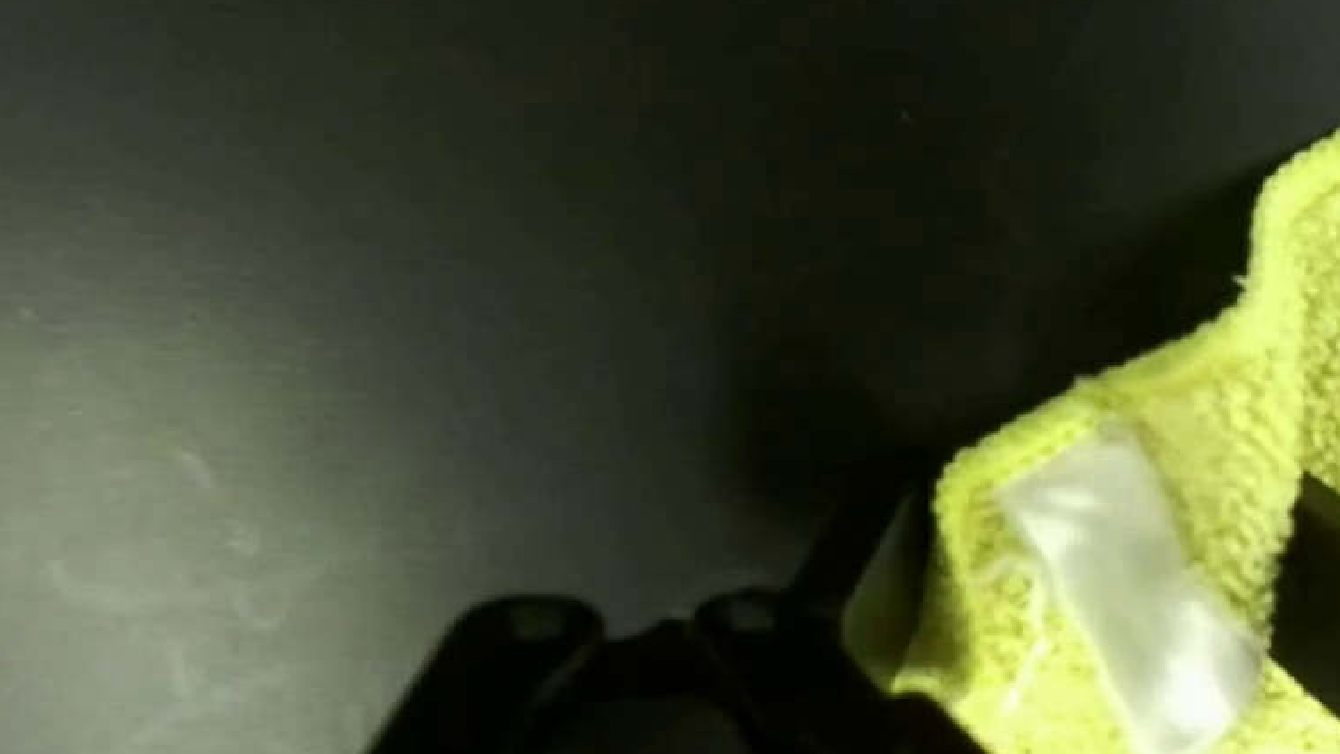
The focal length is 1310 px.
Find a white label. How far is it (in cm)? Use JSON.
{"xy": [1134, 580], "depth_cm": 15.0}
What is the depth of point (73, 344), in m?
0.157
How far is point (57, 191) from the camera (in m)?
0.152
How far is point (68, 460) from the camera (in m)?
0.160
